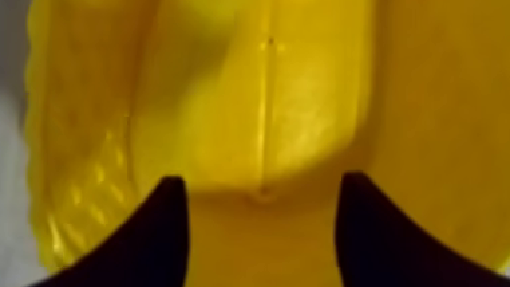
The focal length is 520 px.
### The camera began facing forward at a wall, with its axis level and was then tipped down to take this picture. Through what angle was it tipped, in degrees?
77°

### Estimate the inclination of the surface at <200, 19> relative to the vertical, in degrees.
78°

